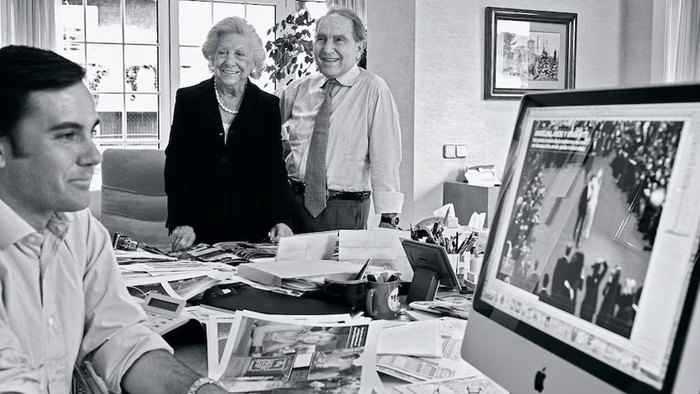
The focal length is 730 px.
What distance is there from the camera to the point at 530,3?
5.24 metres

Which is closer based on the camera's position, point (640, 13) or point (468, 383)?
point (468, 383)

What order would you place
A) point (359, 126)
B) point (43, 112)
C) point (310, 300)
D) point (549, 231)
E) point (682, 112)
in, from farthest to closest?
point (359, 126)
point (310, 300)
point (43, 112)
point (549, 231)
point (682, 112)

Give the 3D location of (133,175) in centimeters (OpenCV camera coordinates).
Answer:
(-101, -10, 341)

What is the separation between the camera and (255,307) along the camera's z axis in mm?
1566

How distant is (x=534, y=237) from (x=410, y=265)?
2.89ft

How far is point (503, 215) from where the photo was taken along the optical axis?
3.43ft

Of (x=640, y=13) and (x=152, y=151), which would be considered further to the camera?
(x=640, y=13)

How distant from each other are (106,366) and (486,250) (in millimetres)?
667

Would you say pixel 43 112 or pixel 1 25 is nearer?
pixel 43 112

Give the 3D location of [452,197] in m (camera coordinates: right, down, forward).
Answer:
(0.68, 0.00, 4.83)

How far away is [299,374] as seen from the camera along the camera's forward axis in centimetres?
115

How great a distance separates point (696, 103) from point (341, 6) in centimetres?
255

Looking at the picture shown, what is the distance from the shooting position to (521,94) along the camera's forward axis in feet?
17.0

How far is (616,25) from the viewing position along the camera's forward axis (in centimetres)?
555

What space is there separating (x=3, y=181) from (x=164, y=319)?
1.44ft

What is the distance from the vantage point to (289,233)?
260 cm

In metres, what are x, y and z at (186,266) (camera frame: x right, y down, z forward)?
(-0.46, 0.20, 2.06)

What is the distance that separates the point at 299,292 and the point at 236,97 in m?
1.31

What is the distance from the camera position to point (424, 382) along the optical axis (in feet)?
3.82

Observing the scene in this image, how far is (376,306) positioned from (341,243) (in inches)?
17.5

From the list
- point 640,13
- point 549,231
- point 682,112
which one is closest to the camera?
point 682,112

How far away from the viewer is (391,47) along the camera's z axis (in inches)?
193
